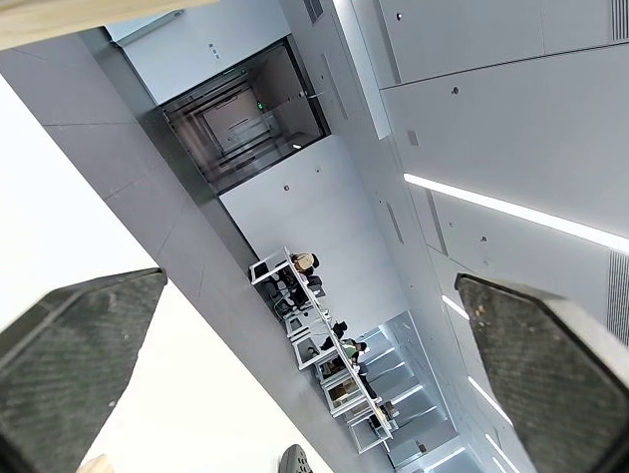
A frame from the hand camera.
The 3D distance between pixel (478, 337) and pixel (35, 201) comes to 39.1 cm.
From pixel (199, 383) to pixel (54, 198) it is 27.8 cm.
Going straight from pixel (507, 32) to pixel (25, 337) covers 241.2 cm.
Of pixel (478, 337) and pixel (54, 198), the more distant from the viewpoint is pixel (54, 198).
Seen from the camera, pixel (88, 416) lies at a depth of 6.1 cm.
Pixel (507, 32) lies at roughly 180.7 cm from the camera.
